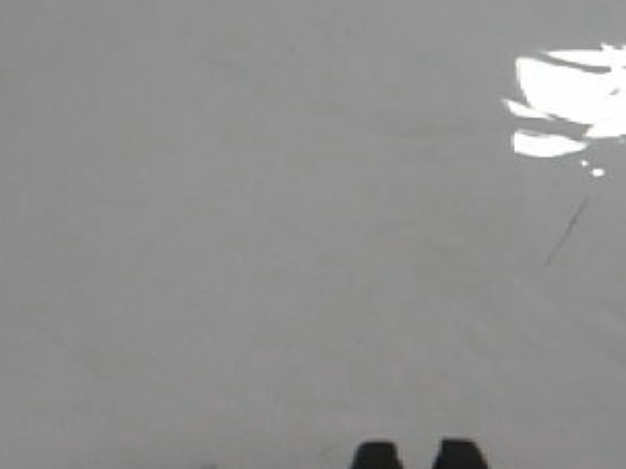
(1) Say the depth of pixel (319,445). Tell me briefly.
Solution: From the lens, pixel (319,445) is about 19.5 cm away.
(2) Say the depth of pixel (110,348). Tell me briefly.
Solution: From the lens, pixel (110,348) is about 20.8 cm away.
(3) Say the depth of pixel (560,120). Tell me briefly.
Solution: From the lens, pixel (560,120) is about 21.3 cm away.
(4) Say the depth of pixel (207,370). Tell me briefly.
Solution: From the lens, pixel (207,370) is about 20.3 cm away.
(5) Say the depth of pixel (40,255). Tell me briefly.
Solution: From the lens, pixel (40,255) is about 21.7 cm away.
